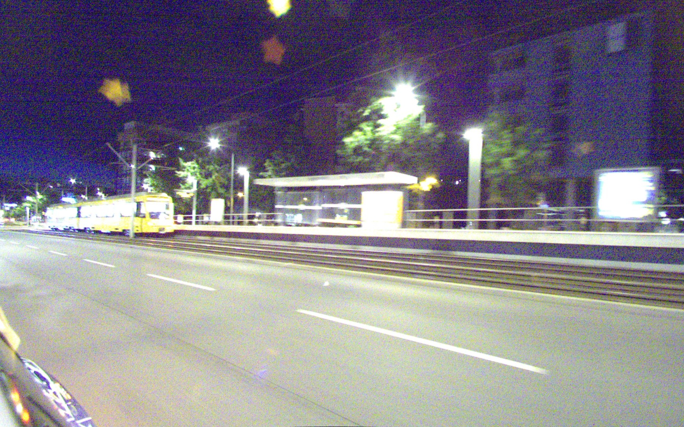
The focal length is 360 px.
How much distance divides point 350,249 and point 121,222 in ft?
77.6

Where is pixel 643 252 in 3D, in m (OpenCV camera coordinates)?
(9.41, 1.20, 10.90)

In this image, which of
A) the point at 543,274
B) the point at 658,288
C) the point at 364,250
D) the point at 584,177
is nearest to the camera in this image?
the point at 658,288

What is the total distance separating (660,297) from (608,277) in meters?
2.43

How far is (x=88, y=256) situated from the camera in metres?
15.0

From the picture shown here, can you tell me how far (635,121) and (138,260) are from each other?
3943 cm

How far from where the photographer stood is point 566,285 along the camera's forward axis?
792 centimetres

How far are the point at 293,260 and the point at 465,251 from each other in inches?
284

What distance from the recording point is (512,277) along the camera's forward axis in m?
8.76

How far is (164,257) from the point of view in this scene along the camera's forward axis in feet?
46.7

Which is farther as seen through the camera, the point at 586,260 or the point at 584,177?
the point at 584,177

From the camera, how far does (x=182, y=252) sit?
55.5ft

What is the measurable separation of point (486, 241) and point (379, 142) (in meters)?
21.5

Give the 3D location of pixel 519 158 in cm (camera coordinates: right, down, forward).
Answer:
(1217, -347, 2365)

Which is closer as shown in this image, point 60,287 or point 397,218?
point 60,287

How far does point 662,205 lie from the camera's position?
11.9 meters

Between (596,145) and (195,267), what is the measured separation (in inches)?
1461

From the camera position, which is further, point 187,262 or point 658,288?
point 187,262

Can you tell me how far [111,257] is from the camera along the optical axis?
14.6m

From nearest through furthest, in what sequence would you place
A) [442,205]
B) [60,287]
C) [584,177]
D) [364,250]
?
[60,287] → [364,250] → [584,177] → [442,205]

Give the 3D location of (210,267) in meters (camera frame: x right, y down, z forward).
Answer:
(-3.91, 1.65, 10.99)

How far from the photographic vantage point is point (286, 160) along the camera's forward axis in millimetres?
40461

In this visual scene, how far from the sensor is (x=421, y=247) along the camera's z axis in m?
15.8
